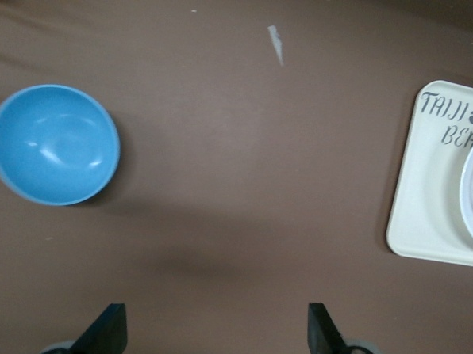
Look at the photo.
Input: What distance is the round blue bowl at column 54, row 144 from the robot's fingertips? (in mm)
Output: Something like 325 millimeters.
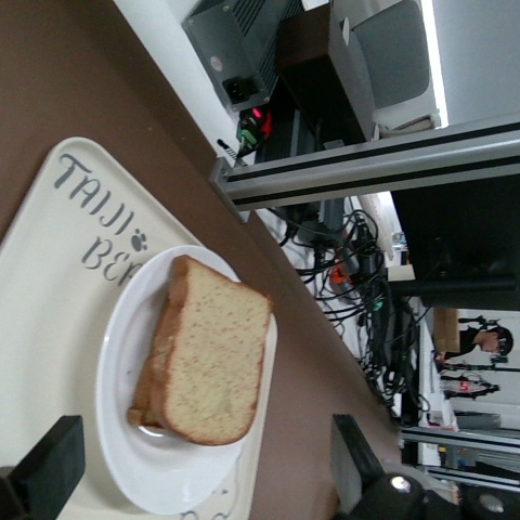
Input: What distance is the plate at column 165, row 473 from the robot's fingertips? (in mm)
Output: Something like 221 millimeters.
